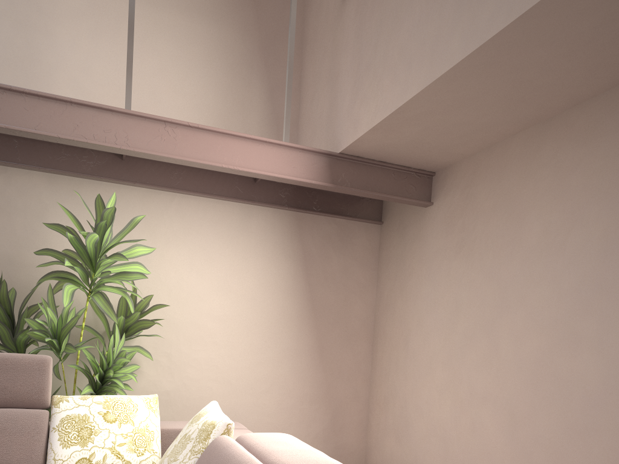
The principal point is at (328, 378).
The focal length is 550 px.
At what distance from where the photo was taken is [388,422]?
4.02 metres

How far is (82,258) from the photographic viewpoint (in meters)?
2.91

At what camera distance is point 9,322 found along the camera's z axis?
3.01 m

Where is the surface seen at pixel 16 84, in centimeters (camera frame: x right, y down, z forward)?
(-191, -180, 335)

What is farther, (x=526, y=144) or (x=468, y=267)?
(x=468, y=267)

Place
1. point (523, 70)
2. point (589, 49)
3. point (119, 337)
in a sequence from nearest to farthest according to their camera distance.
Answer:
point (589, 49) → point (523, 70) → point (119, 337)

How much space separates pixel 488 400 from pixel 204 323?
1976 mm

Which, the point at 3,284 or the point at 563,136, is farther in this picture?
the point at 3,284

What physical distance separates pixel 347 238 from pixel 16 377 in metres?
2.49

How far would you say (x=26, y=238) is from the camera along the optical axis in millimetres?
3356

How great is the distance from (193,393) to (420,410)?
5.12 ft

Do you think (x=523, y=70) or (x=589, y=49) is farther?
(x=523, y=70)

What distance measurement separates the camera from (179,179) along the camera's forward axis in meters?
3.65

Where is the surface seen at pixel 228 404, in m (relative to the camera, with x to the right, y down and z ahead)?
(-0.71, 0.19, 3.91)

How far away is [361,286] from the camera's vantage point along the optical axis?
4.23 meters

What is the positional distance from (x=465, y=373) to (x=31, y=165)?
2891mm

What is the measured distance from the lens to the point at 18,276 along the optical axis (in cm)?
336

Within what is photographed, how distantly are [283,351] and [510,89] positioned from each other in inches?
89.1

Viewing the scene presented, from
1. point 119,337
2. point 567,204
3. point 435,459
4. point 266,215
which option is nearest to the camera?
point 567,204

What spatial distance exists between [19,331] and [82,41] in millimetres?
1941

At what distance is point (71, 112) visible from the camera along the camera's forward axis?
2.77 m

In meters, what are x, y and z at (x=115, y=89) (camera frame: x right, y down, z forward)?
(-1.38, -1.88, 3.56)

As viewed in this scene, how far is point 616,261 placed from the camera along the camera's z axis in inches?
89.3
